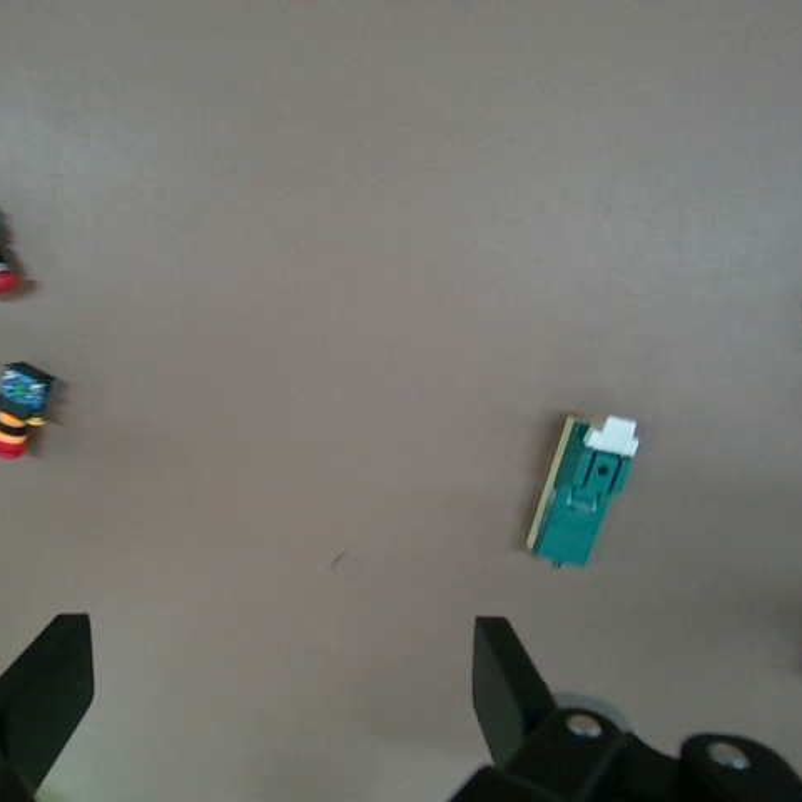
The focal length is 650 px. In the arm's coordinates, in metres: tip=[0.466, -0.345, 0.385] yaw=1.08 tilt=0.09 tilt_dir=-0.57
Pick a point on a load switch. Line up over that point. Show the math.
Load switch: pixel (585, 488)
Going straight down, the gripper lands at: (313, 399)
Error right in the image ≈ 0.216 m
Error up in the image ≈ -0.069 m
Image right, in the arm's axes = (cos(yaw), sin(yaw)) = (cos(1.08), sin(1.08)) = (0.471, 0.882)
Image up, in the arm's axes = (-sin(yaw), cos(yaw)) = (-0.882, 0.471)
Move = error right × image right + error up × image up = 0.216 × (0.471, 0.882) + (-0.069) × (-0.882, 0.471) = (0.163, 0.158) m
Goal = tip + move = (0.466, -0.345) + (0.163, 0.158) = (0.629, -0.187) m
Distance to move = √(0.163² + 0.158²) = 0.227 m
Lined up before moving (within 0.02 m)? 0.227 ≥ 0.02, so no
